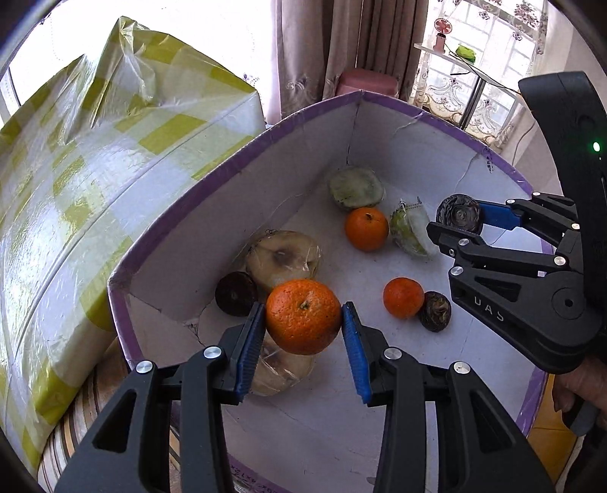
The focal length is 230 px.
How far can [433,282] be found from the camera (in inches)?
8.82

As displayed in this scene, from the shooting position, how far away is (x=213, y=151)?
0.152 meters

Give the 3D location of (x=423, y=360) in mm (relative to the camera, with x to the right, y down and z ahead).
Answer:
(112, 103, 183)

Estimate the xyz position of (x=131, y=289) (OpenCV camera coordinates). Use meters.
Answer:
(-0.099, 0.021, 0.105)

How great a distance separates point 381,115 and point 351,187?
9.9 centimetres

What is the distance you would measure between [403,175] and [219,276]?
0.248 m

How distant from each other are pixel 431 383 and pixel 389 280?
0.546ft

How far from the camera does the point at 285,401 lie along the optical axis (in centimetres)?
16.5

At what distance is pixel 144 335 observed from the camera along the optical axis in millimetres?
98

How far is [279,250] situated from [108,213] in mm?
147

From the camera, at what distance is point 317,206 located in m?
0.268

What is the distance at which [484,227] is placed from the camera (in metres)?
0.237

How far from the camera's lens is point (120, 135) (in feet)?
0.597

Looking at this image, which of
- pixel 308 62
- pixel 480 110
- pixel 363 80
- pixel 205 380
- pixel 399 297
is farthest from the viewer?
pixel 480 110

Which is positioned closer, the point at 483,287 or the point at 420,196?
the point at 483,287

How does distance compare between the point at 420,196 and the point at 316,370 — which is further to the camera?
the point at 420,196

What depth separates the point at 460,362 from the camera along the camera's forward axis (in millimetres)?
67

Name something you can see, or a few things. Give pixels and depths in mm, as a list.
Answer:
- orange (304, 317): 107 mm
- white box (235, 197): 162 mm
